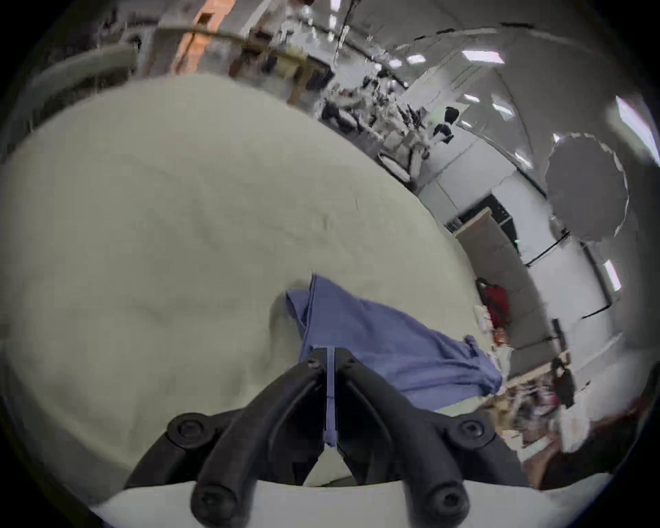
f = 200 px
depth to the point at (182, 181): 18 cm.
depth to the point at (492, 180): 205 cm.
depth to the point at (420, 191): 324 cm.
